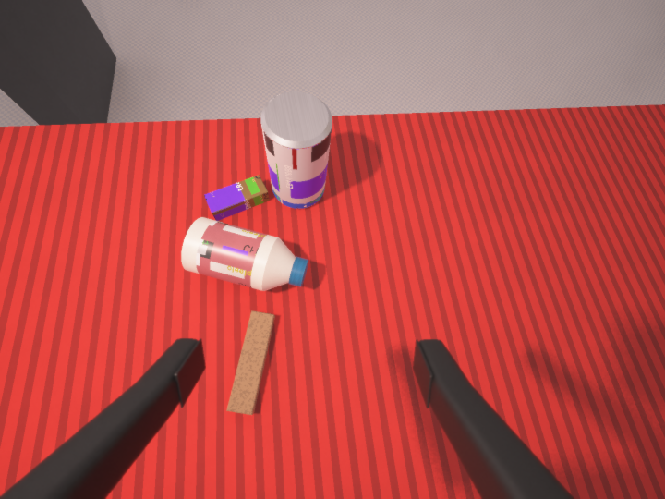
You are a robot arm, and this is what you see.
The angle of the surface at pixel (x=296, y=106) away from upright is 90°.
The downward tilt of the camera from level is 69°.
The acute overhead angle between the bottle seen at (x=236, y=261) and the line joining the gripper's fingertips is 14°.
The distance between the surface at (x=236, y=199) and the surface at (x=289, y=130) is 12 cm.
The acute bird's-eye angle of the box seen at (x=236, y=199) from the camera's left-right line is 27°.
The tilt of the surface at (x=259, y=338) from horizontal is 0°.
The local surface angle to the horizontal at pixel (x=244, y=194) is 2°.
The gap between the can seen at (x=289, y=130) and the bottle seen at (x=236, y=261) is 5 cm.
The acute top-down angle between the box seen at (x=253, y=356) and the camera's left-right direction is 81°.
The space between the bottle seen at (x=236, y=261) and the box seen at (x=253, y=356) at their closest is 2 cm.
